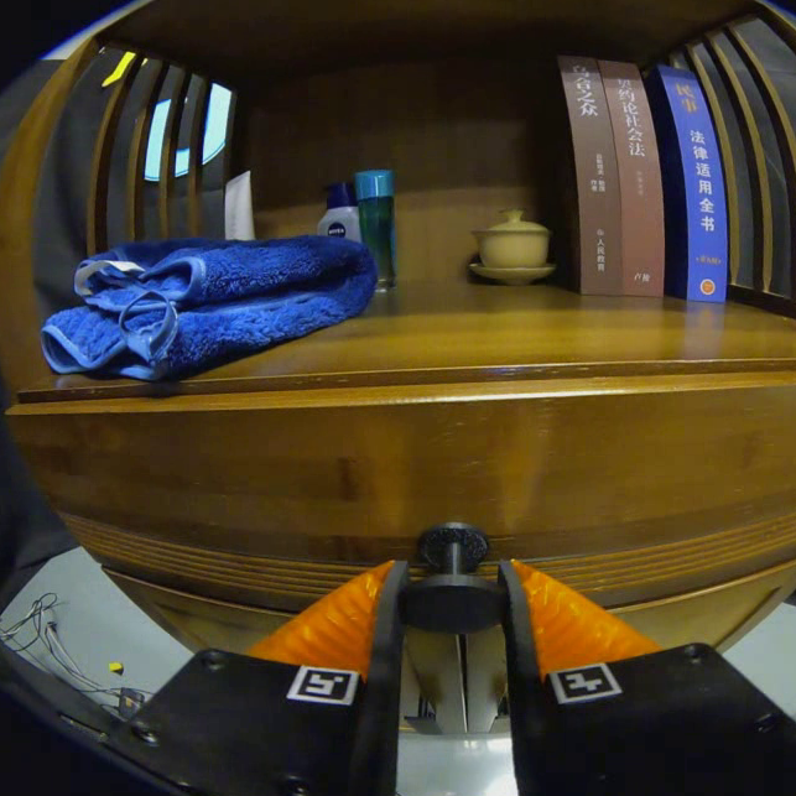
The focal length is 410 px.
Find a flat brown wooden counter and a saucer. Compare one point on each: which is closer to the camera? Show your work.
Flat brown wooden counter: at (546, 337), depth ≈ 16.5 cm
Saucer: at (514, 275), depth ≈ 35.2 cm
Depths: 16.5 < 35.2
Closer to the camera: flat brown wooden counter
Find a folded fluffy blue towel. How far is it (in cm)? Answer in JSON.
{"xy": [212, 303], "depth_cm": 15.5}
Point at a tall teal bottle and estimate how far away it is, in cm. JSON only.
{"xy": [375, 225], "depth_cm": 34.9}
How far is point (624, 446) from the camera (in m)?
0.12
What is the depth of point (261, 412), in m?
0.12
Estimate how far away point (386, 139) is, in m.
0.37
